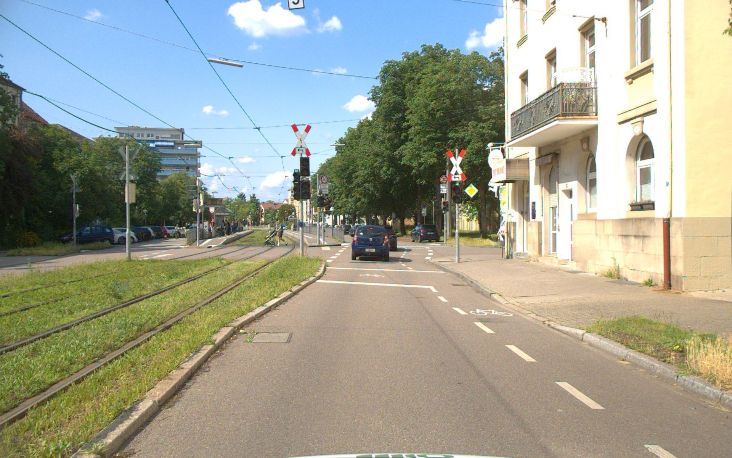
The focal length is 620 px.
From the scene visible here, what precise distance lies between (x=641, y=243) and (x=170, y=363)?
12.7m

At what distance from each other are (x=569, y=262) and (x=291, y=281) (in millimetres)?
10009

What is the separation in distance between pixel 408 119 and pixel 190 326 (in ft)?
154

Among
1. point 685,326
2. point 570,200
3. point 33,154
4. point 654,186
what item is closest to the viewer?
point 685,326

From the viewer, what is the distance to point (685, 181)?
44.2 ft

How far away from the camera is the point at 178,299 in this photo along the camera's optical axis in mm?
12056

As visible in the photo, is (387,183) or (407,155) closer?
(407,155)

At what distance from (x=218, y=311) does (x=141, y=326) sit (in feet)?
4.12

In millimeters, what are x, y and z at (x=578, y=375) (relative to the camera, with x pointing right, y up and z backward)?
(2137, -1479, -6365)

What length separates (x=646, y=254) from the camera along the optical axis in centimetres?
1509

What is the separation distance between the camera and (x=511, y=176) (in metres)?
24.2

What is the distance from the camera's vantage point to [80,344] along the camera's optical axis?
24.8 feet

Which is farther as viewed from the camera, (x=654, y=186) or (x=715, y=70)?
(x=654, y=186)

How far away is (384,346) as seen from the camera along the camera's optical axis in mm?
7761

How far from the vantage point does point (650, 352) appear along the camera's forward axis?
7.36 metres

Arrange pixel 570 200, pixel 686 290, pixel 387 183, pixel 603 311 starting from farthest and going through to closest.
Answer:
pixel 387 183, pixel 570 200, pixel 686 290, pixel 603 311

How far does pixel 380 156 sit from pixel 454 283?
4147 centimetres

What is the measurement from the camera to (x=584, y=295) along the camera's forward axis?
13.1 meters

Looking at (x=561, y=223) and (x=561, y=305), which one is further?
(x=561, y=223)

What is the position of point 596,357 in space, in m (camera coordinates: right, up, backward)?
(2.75, -1.54, -7.56)

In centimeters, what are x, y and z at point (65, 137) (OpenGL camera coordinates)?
(-2656, 725, -5329)

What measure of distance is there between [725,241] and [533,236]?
34.2 ft

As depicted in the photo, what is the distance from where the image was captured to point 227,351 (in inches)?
284
